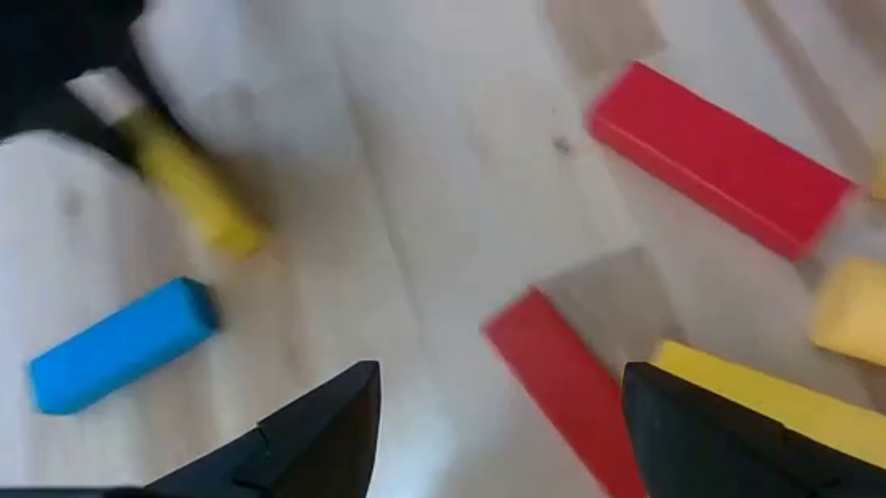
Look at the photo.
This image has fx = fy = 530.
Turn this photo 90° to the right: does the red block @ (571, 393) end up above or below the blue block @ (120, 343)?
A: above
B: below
B
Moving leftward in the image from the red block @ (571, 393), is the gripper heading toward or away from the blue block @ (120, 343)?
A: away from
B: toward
B
